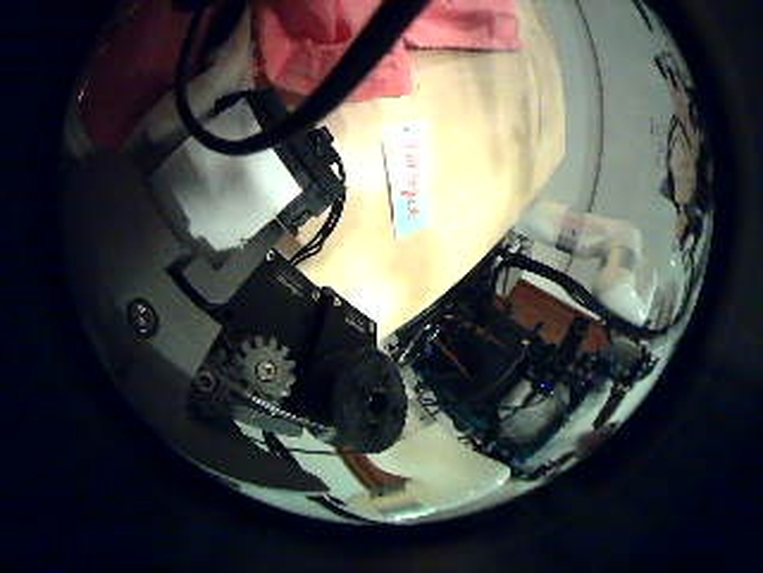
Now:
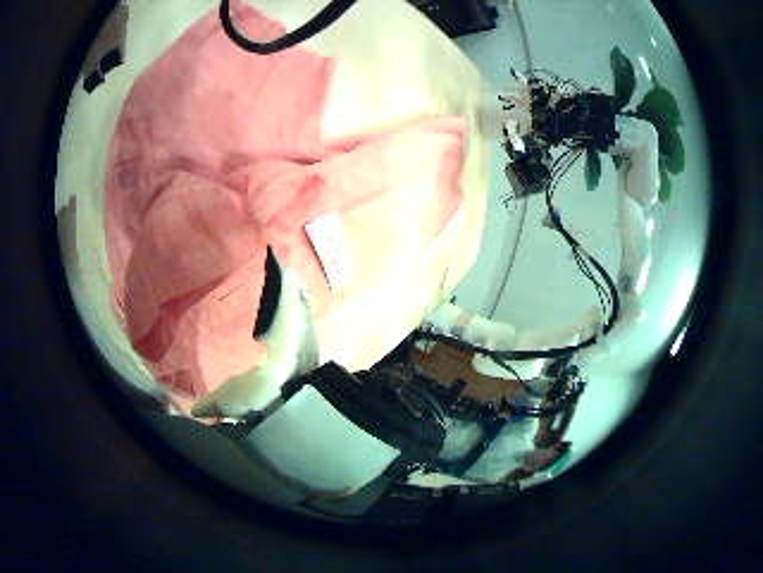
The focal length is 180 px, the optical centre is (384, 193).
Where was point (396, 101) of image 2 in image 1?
out of view
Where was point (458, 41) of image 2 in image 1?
out of view
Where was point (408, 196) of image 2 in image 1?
out of view
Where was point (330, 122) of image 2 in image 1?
out of view
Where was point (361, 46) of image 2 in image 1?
out of view
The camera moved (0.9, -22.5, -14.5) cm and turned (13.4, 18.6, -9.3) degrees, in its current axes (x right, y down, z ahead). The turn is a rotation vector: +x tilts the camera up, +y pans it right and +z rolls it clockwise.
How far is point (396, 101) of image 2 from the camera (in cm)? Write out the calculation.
In image 1: out of view, so can't triangulate
Depth ~ 24.6 cm
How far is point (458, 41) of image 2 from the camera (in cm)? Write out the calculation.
In image 1: out of view, so can't triangulate
Depth ~ 98.5 cm
